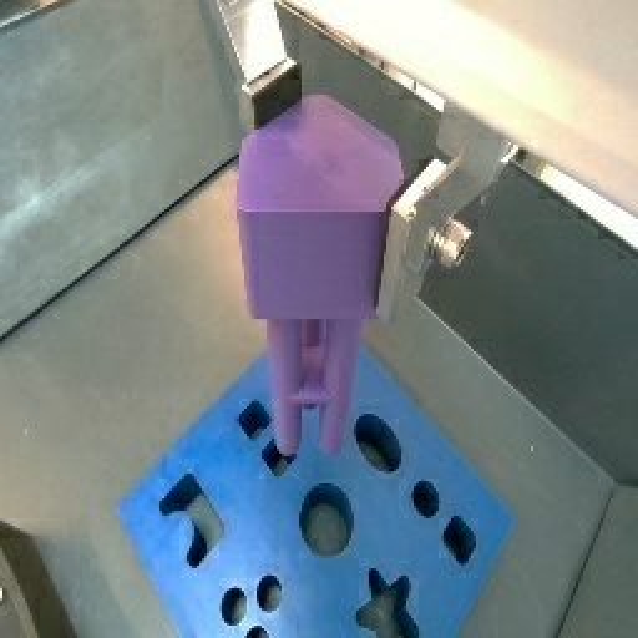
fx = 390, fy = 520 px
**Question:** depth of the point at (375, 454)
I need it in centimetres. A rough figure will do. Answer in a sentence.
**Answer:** The camera is separated from the point at (375, 454) by 38 centimetres.

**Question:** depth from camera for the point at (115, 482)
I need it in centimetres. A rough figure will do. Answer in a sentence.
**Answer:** Looking through the camera, the point at (115, 482) is about 36 centimetres away.

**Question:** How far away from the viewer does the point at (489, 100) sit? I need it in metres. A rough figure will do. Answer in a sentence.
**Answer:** From the viewpoint of this photo, the point at (489, 100) is 0.07 metres away.

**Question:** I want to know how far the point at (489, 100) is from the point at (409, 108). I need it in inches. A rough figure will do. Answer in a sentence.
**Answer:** The actual distance between the point at (489, 100) and the point at (409, 108) is close to 12 inches.

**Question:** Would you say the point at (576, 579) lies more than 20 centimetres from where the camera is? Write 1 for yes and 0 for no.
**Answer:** 1

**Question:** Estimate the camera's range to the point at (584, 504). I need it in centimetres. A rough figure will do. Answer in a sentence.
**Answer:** From the viewpoint of this photo, the point at (584, 504) is 37 centimetres away.

